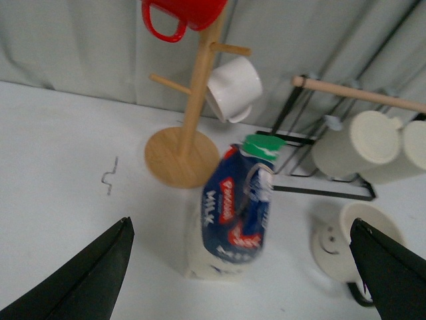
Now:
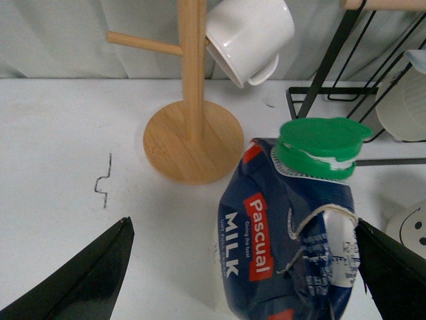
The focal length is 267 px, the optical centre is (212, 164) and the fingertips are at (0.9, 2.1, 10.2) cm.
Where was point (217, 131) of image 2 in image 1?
[201, 152]
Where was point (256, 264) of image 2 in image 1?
[224, 215]
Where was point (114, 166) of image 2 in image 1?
[118, 166]
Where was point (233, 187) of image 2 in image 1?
[214, 176]
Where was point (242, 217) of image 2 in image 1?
[218, 192]
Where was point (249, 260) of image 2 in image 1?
[220, 214]
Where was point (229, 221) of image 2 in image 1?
[209, 195]
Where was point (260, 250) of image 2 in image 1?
[227, 208]
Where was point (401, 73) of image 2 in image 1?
[324, 129]
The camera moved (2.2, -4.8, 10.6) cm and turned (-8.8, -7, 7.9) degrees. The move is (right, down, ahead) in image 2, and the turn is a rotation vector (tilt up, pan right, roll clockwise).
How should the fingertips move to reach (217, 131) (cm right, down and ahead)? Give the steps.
In image 1: (201, 152)
Lens distortion: small
Corrected for the turn = (201, 152) rotated by (8.8, 7, -7.9) degrees = (229, 110)
Parallax in y = 110 − 131 = -21 px
Pixels from centre = 110 − 164 = -54 px
Depth = (focal length × move down − pixels from centre × move ahead) ÷ parallax = (267 × (-4.8) − (-54) × 10.6) ÷ (-21) = (-1281.6 − (-572.4)) ÷ (-21) = -709.2 ÷ (-21) = 33.8 cm
Right of the camera = (x − centre x) × depth ÷ focal length = (217 − 212) × 33.8 ÷ 267 = 0.6 cm
Down from the camera = (y − centre y) × depth ÷ focal length = (131 − 164) × 33.8 ÷ 267 = -4.2 cm
Offset = (right, down, depth) − fingertips = (0.6, -4.2, 33.8) − (0.9, 2.1, 10.2) = (-0.3, -6.3, 23.6) cm
Between the fingers? no
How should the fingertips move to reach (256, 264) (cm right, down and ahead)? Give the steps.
In image 1: (224, 215)
Lens distortion: small
Corrected for the turn = (224, 215) rotated by (8.8, 7, -7.9) degrees = (261, 170)
Parallax in y = 170 − 264 = -94 px
Pixels from centre = 170 − 164 = 6 px
Depth = (focal length × move down − pixels from centre × move ahead) ÷ parallax = (267 × (-4.8) − 6 × 10.6) ÷ (-94) = (-1281.6 − 63.6) ÷ (-94) = -1345.2 ÷ (-94) = 14.3 cm
Right of the camera = (x − centre x) × depth ÷ focal length = (256 − 212) × 14.3 ÷ 267 = 2.4 cm
Down from the camera = (y − centre y) × depth ÷ focal length = (264 − 164) × 14.3 ÷ 267 = 5.4 cm
Offset = (right, down, depth) − fingertips = (2.4, 5.4, 14.3) − (0.9, 2.1, 10.2) = (1.5, 3.3, 4.1) cm
Between the fingers? no
